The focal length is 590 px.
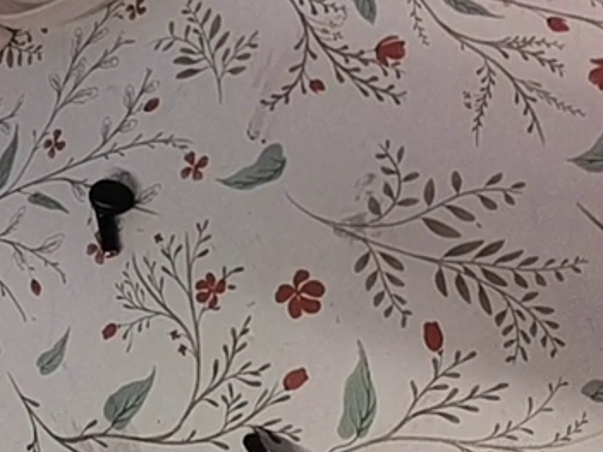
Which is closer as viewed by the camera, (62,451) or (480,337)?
(480,337)

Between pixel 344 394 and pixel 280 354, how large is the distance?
1.04 inches

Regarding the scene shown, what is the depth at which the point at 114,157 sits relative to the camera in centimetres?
24.4

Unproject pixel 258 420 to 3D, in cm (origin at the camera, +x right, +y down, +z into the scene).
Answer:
(-1.4, 6.8, 19.8)

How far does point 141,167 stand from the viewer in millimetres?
237

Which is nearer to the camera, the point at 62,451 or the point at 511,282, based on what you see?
the point at 511,282

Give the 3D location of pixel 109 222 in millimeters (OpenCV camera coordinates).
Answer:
(-79, -1, 234)

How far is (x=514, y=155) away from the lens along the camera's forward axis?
7.20 inches

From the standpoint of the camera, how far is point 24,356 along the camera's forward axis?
9.55 inches

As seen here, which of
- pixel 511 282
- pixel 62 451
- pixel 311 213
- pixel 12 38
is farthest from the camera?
pixel 12 38

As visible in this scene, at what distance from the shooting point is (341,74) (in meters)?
0.212

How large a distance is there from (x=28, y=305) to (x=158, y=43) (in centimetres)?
13.3

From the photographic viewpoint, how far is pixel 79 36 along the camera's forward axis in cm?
26.9

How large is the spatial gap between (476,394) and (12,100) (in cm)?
26.2

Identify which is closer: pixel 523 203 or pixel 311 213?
pixel 523 203

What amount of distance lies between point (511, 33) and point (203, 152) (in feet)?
0.410

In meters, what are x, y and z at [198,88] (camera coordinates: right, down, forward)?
(-0.042, -0.057, 0.234)

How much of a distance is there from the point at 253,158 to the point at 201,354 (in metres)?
0.075

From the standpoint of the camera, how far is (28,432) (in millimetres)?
235

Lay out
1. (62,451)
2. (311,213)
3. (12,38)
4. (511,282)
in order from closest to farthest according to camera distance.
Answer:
(511,282) → (311,213) → (62,451) → (12,38)

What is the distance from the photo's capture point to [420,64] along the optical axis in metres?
0.201

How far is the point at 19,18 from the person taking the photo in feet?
0.833

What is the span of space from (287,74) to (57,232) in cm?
12.5
